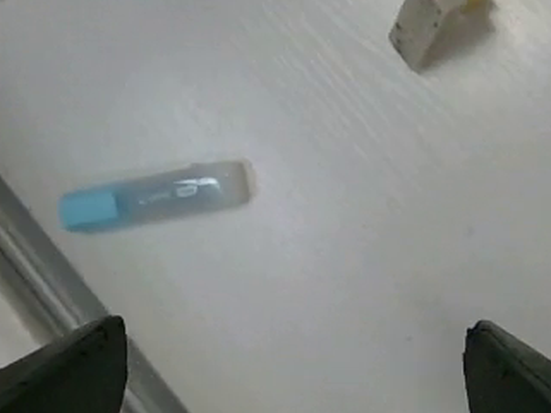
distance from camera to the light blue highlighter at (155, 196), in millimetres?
Somewhere near 369 mm.
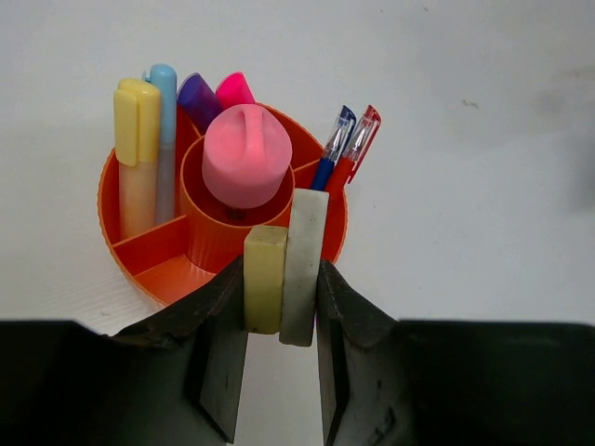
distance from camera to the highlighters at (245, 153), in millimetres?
Somewhere near 161 mm.
